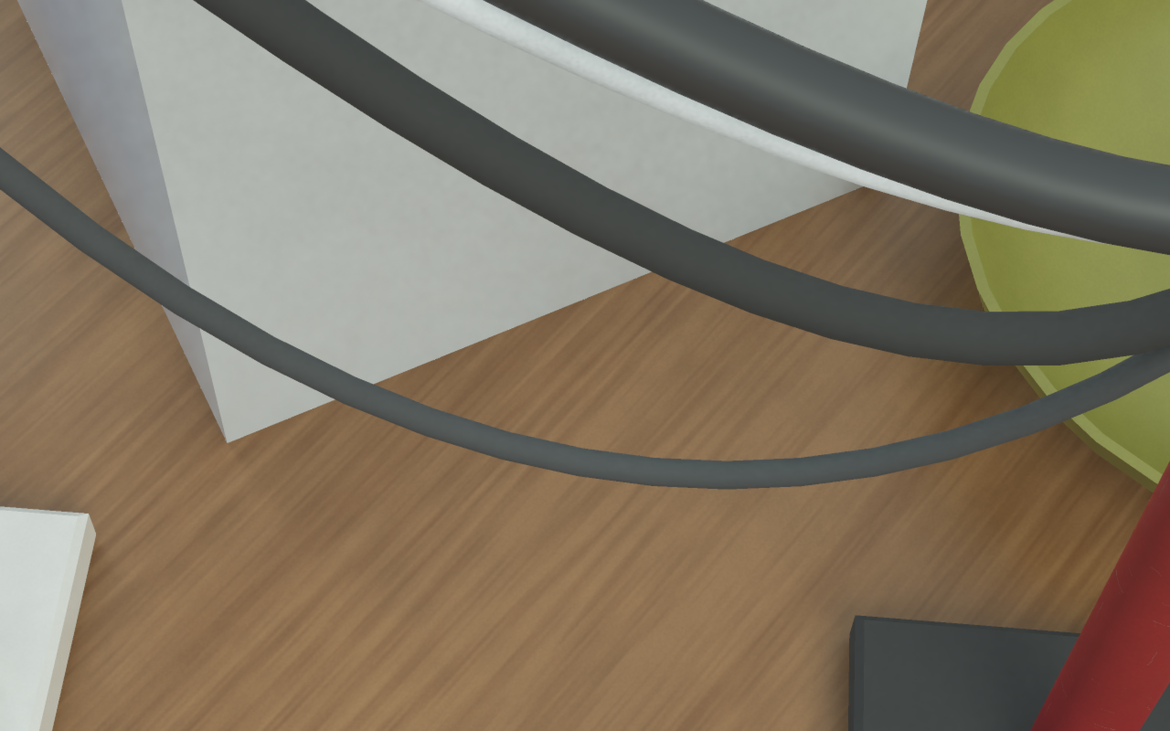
Q: How far into the scene is the spot at (924, 298), counting from the camera? Report lengths in inches. Round it. Tell me briefly.
A: Approximately 23 inches.
Q: How far back from the lens is the spot at (389, 303)? Report lengths in inches. Round it. Tell me briefly.
A: 21 inches from the camera.
Q: What is the distance between the camera and the spot at (734, 211)? Report lengths in inches. Round it. Tell me briefly.
A: About 23 inches.
Q: depth from camera for the spot at (638, 143)
Report lengths in inches. Round it. Tell me briefly.
A: 21 inches.
Q: camera to the spot at (927, 527) distance pls
Report lengths in inches. Round it. Tell me briefly.
A: It's 22 inches away.
